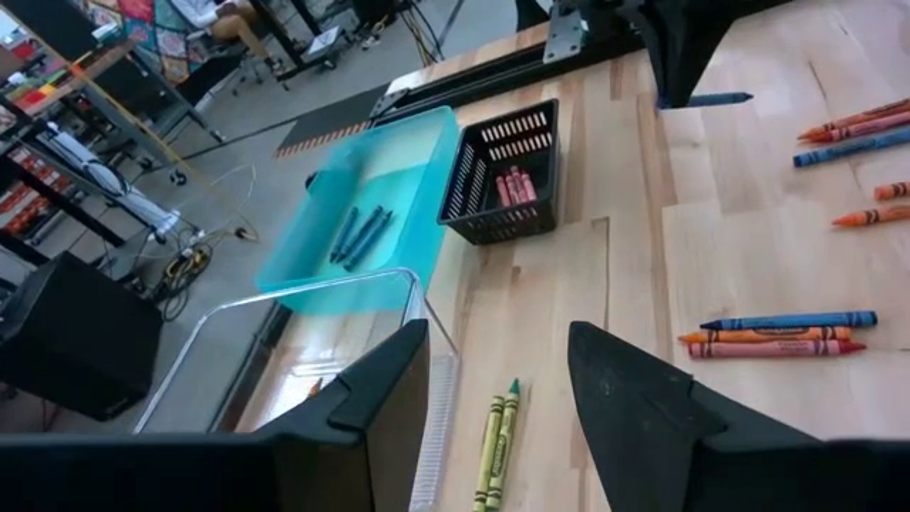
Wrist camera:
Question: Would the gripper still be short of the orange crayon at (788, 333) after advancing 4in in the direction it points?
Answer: yes

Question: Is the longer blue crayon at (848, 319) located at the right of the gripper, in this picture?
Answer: yes

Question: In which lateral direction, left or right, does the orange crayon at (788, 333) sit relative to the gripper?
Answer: right

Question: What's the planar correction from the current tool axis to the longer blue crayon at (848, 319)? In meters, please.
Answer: 0.220 to the right, then 0.070 down

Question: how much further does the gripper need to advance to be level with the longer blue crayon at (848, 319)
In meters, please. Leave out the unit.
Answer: 0.146

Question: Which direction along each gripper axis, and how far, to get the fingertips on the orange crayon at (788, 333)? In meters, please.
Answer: 0.191 to the right, then 0.082 down, then 0.152 forward

